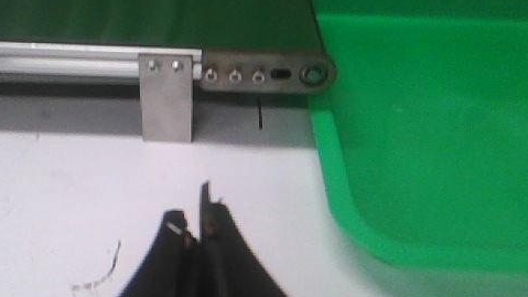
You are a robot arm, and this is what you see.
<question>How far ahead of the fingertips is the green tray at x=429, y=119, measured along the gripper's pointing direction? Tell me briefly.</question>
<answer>26 cm more.</answer>
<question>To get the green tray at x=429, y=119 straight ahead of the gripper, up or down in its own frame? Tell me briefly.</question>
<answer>It's down in the gripper's frame.</answer>
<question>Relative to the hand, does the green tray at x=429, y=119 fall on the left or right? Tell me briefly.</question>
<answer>The answer is right.</answer>
